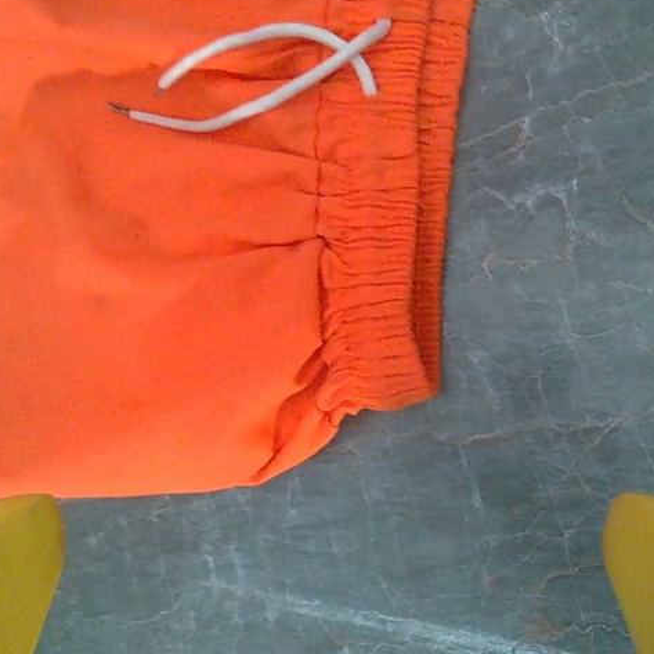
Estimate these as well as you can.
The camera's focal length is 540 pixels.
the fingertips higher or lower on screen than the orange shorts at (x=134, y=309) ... Lower
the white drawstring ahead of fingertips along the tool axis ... 17.7 centimeters
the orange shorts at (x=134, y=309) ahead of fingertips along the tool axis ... 14.7 centimeters
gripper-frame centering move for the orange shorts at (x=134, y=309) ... Left: 8.7 centimeters, down: 2.8 centimeters
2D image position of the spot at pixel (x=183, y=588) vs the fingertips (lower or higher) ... Lower
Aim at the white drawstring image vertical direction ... Up
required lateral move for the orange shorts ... Left
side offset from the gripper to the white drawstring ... Right: 0.7 centimeters
